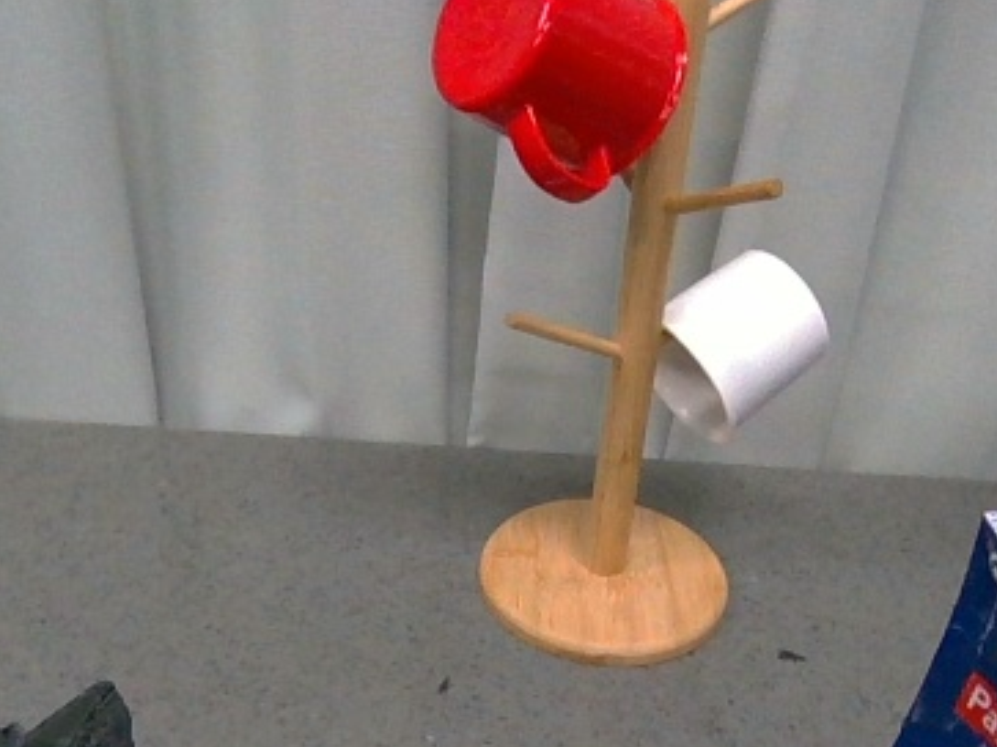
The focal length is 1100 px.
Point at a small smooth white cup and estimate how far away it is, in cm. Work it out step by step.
Location: (745, 330)
Opposite edges: (666, 399), (801, 279)
Span in pixels = sqrt((801 - 666)^2 + (399 - 279)^2) = 181 px
True span ≈ 8.5 cm
Depth = focal length * true span / span in pixels = 1100 * 8.5 / 181 = 51.7 cm
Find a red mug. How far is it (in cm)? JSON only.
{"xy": [569, 56], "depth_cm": 37.6}
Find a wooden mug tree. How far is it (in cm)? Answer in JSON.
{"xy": [600, 578], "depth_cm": 56.8}
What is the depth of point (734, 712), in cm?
51.0
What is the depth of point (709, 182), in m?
0.601
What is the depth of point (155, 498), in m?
0.627
